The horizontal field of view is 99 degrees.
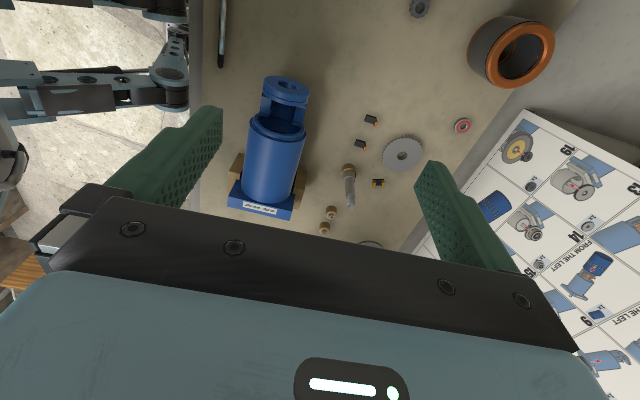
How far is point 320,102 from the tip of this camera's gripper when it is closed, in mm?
195

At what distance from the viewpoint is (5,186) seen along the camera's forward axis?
0.376 metres

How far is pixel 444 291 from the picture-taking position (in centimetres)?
6.5

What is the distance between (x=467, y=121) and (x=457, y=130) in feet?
0.046

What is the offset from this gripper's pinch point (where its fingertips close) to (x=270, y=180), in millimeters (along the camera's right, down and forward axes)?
(-58, 5, 154)

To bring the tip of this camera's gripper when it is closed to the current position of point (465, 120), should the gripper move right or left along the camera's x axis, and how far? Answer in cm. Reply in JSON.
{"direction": "right", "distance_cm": 16.9}

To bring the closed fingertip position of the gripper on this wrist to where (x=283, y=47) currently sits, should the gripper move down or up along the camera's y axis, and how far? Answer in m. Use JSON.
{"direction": "up", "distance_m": 0.134}

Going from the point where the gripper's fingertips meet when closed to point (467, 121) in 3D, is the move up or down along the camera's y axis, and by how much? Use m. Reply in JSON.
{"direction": "up", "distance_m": 0.066}

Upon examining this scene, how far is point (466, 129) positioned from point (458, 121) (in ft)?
0.050

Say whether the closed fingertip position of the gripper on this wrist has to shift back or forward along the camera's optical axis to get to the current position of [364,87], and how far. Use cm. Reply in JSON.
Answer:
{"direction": "forward", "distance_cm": 16.2}

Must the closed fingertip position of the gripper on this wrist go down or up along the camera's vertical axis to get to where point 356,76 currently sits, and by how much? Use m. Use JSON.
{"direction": "up", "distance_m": 0.110}

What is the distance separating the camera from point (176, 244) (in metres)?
0.057

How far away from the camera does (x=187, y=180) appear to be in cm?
10.7

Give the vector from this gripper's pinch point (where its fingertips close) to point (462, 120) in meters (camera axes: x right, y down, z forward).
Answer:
(0.165, -0.067, 0.175)

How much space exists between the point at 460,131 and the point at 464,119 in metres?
0.015

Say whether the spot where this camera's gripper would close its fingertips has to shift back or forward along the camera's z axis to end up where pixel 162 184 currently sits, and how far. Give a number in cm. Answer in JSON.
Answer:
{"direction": "back", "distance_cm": 6.2}

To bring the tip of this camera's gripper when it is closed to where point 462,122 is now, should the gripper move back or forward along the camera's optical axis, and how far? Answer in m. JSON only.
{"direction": "forward", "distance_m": 0.177}

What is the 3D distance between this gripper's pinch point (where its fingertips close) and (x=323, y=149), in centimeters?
21.7

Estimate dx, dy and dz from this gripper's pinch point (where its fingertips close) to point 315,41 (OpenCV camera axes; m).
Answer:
(-0.008, -0.138, 0.135)

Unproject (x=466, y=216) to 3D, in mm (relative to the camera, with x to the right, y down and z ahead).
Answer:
(62, 7, 116)
